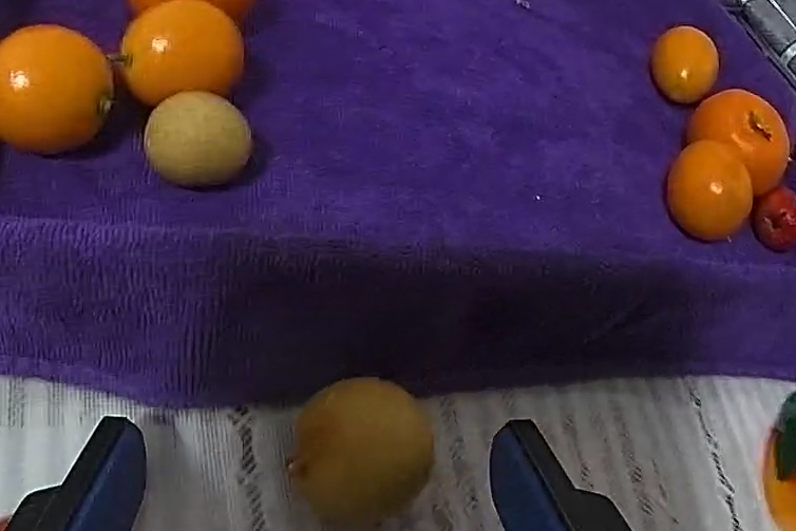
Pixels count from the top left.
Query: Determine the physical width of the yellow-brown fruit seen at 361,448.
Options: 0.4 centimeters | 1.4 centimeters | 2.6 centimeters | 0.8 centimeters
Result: 2.6 centimeters
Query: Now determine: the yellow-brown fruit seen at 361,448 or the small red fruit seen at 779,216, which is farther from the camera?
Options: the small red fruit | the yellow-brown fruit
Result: the small red fruit
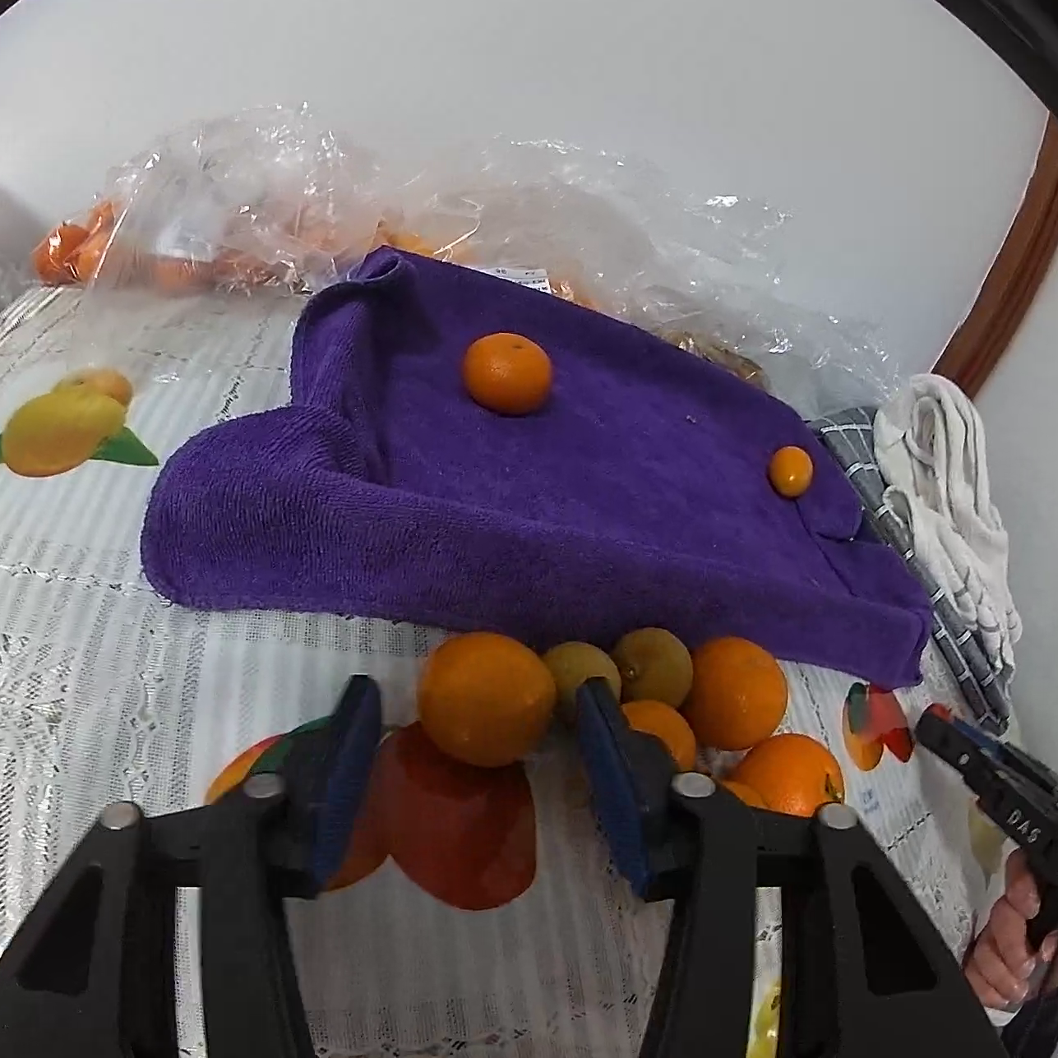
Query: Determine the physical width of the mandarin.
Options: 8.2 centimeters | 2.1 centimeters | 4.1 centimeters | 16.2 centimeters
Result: 4.1 centimeters
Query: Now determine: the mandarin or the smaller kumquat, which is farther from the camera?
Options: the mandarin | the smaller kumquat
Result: the smaller kumquat
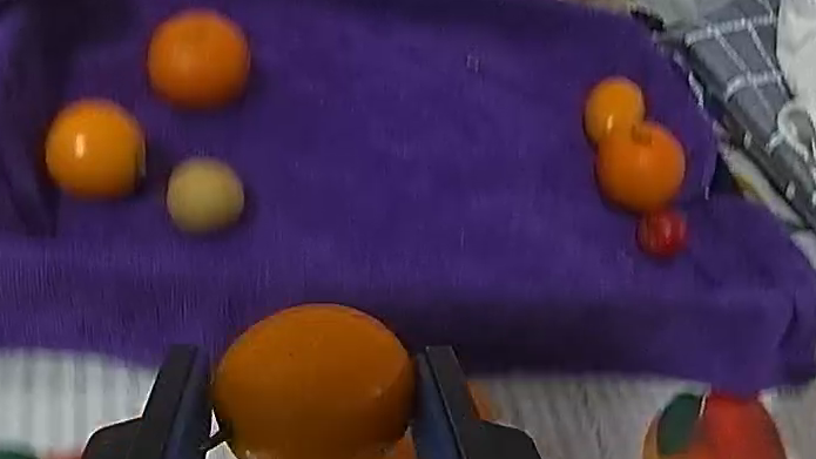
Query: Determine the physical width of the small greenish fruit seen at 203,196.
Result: 2.7 centimeters.
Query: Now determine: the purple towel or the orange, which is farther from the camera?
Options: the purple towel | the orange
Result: the purple towel
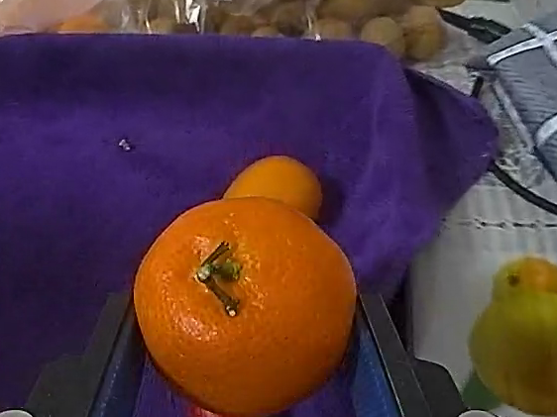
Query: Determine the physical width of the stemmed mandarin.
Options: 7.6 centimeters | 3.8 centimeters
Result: 3.8 centimeters
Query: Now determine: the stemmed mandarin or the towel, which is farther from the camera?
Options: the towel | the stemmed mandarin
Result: the towel
